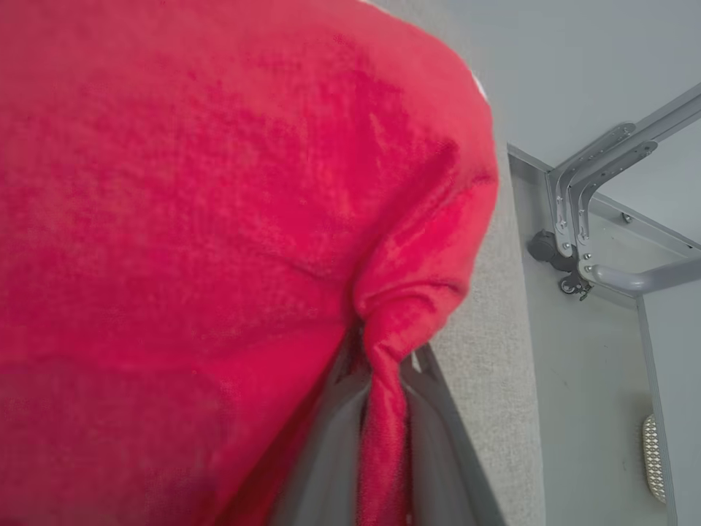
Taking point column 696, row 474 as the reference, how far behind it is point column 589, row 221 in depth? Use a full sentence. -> The additional distance from the camera to point column 589, row 221, beyond point column 696, row 474, is 12.5 inches.
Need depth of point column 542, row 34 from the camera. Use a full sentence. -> The distance between the lens and point column 542, row 34 is 21.2 inches.
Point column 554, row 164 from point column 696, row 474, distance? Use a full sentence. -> The segment joining point column 554, row 164 and point column 696, row 474 has a length of 24.0 inches.
